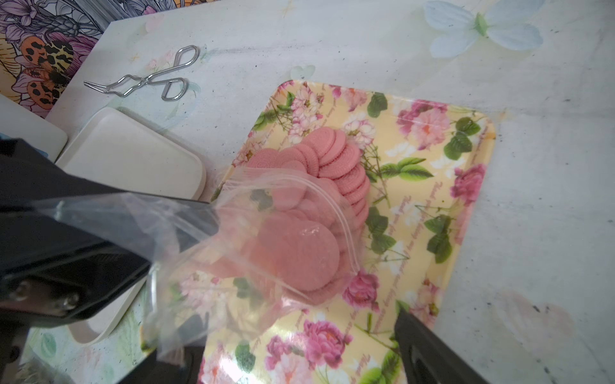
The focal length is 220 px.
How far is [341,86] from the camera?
0.739 ft

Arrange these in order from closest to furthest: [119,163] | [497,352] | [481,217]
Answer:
[497,352] → [481,217] → [119,163]

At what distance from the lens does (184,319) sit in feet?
0.25

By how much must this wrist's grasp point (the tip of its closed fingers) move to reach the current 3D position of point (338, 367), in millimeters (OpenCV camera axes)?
(26, 62, 60)

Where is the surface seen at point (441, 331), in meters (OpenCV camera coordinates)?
(0.096, 0.084, 0.147)

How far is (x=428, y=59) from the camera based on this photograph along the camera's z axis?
8.81 inches

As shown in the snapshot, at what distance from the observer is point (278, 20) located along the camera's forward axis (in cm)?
32.8

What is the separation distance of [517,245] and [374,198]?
10.0 cm

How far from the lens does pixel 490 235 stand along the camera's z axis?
15.7 centimetres

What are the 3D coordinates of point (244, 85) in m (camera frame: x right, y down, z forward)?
(-0.080, -0.150, 0.300)

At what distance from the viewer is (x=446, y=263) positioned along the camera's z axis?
0.485ft

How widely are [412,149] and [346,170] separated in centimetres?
6.6

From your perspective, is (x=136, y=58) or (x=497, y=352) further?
(x=136, y=58)

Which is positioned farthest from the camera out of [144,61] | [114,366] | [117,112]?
[144,61]

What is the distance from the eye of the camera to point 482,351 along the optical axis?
0.452 feet

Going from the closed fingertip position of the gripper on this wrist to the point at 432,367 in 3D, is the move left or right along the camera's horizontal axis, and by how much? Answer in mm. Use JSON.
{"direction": "right", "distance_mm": 42}

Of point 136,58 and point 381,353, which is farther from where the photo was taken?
point 136,58

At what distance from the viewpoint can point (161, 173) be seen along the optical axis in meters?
0.29

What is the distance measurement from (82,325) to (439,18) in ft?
1.66

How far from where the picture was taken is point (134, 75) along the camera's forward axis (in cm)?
40.8

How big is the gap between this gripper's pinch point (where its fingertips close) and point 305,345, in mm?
90

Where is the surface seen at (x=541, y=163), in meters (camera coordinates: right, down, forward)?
(0.181, -0.027, 0.162)

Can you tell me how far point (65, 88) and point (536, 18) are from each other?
809mm

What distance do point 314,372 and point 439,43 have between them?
31.2cm

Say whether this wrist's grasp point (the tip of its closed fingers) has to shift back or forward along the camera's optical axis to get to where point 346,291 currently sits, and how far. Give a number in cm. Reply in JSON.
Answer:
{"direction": "forward", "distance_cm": 7.5}

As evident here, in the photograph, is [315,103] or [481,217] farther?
[315,103]
